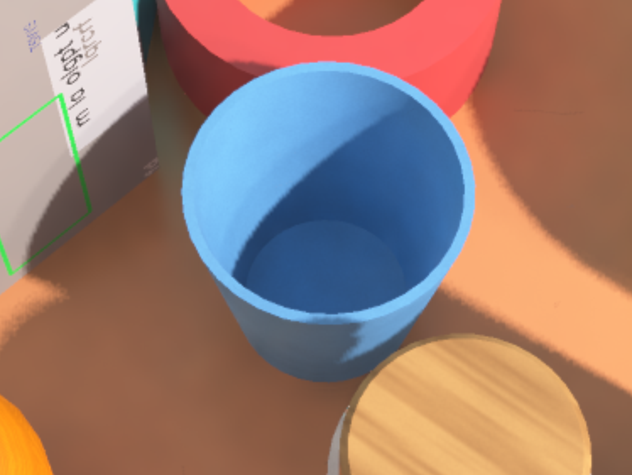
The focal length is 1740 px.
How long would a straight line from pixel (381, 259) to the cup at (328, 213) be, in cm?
2.2 cm
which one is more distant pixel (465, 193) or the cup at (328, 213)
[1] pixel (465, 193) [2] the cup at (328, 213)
2
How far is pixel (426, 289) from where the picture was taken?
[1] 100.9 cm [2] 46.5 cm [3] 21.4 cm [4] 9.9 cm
2
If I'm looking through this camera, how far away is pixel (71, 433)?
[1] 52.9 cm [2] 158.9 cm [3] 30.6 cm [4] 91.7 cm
1
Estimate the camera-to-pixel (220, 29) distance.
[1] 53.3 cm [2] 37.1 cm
1
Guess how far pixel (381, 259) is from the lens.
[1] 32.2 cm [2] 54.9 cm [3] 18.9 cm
2
